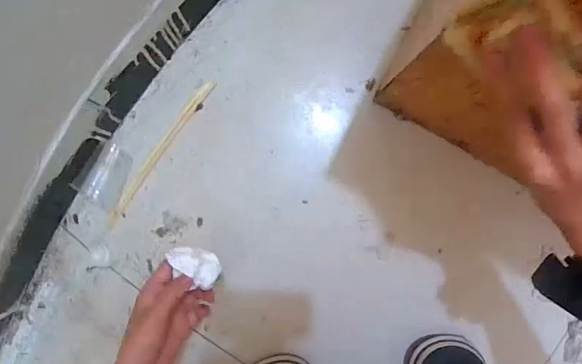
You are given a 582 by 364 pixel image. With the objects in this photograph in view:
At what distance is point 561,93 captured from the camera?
0.211 metres

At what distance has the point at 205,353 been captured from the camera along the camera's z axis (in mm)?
555

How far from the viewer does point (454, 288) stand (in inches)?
21.99

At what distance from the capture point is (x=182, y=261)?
0.409 metres

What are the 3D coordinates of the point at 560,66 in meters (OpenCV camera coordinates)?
(0.139, -0.066, 0.204)

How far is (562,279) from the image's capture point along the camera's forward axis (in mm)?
304

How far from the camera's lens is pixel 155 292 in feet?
1.369

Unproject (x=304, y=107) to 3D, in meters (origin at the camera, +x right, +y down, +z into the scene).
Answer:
(0.015, -0.093, 0.561)

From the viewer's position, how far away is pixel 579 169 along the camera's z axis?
23.0cm

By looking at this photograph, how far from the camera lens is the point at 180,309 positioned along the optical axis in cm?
44.8

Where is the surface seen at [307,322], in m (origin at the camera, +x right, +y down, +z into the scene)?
(0.018, 0.178, 0.555)

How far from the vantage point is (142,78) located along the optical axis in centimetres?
53.8

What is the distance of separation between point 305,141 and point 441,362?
1.063 ft
